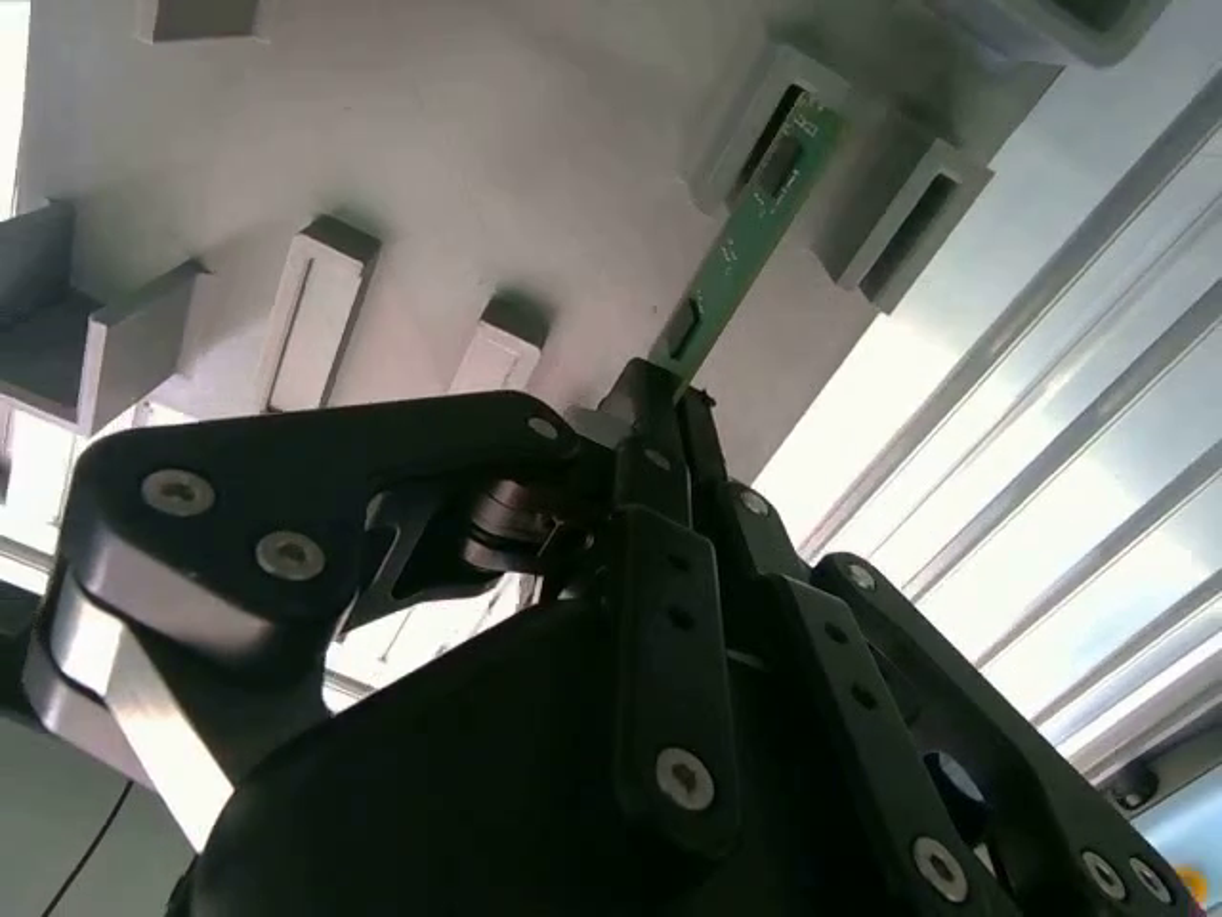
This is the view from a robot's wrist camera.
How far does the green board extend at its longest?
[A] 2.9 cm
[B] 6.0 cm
B
